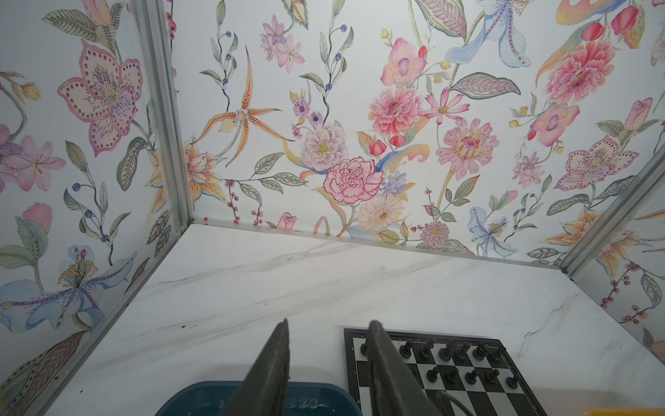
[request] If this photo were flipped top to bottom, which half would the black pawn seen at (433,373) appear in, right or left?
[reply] Right.
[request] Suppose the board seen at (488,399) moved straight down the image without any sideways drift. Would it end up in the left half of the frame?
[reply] No.
